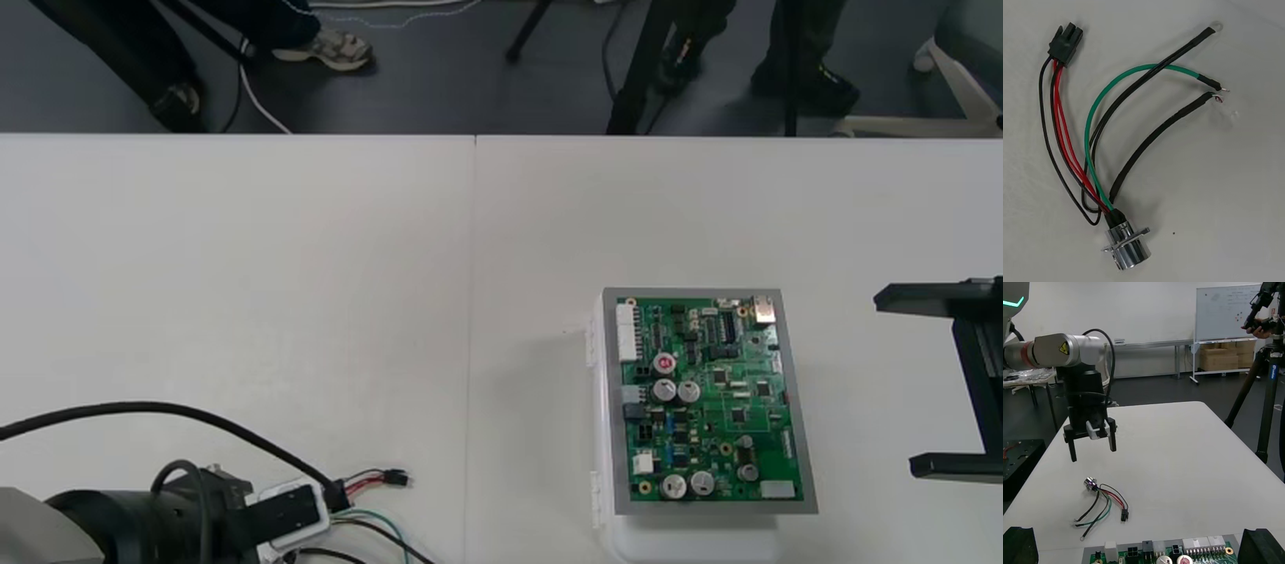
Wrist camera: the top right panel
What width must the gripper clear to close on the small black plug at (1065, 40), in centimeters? 1.5 cm
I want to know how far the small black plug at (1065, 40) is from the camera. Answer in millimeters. 170 mm
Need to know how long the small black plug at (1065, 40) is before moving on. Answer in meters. 0.024 m
